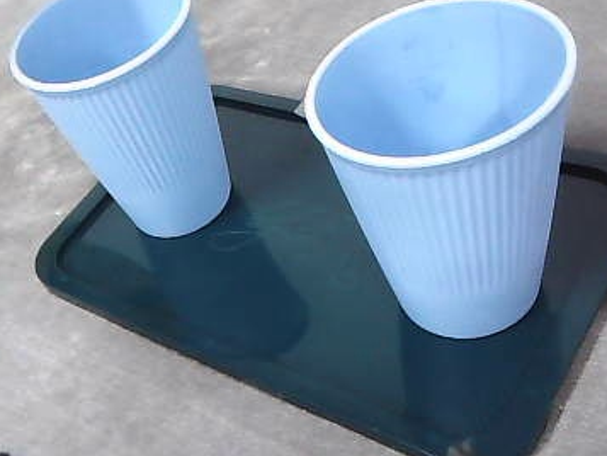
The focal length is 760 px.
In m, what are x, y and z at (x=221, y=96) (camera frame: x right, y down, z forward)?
(-0.048, -0.076, 0.451)

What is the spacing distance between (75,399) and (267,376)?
9.4 cm

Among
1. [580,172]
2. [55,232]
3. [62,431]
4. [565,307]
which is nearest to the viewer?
[565,307]

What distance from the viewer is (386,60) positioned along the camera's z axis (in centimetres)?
28.4

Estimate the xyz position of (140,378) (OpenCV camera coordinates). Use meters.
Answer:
(-0.074, 0.068, 0.338)

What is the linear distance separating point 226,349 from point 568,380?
13.7 cm

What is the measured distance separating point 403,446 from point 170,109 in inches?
6.64

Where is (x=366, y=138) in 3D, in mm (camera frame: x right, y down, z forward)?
(23, -32, 288)

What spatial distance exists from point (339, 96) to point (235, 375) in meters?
0.12

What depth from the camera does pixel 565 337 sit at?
29.6 cm

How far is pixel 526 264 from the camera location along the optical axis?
0.923 ft

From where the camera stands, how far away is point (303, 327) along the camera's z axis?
331 mm

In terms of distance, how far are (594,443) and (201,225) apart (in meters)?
0.20

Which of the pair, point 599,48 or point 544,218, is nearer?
point 544,218

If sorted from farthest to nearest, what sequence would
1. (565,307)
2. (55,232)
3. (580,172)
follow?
(55,232) → (580,172) → (565,307)

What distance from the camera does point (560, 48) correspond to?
24.9cm

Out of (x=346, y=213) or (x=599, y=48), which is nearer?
(x=346, y=213)

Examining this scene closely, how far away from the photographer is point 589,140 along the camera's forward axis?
0.37m

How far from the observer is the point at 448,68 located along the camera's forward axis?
0.944 ft

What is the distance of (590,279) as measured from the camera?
310mm

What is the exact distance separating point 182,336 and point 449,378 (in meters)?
0.12

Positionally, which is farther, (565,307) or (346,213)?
(346,213)

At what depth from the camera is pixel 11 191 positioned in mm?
455
